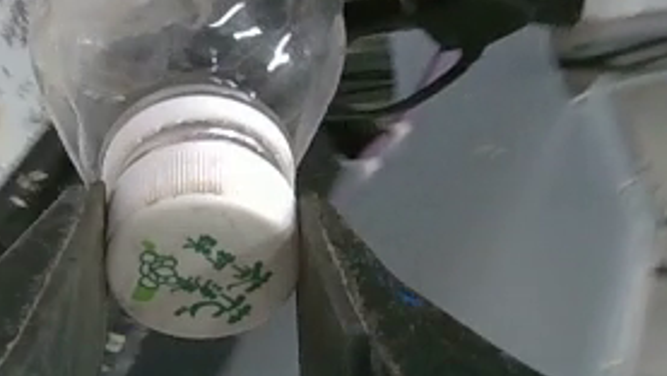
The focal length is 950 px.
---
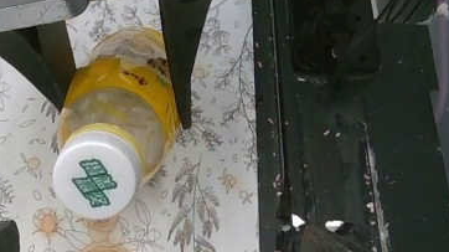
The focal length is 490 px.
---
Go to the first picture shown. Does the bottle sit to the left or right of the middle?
left
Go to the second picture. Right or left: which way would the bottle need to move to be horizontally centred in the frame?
right
